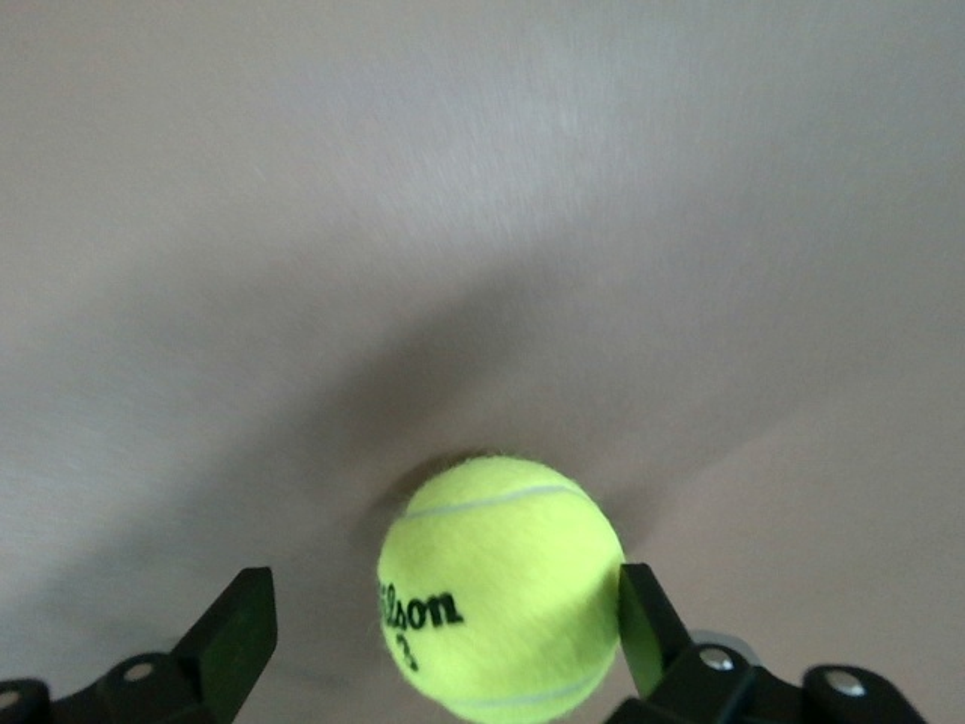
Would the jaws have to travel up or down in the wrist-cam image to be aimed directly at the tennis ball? up
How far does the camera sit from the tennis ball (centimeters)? 13.4 cm
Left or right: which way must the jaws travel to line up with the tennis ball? right
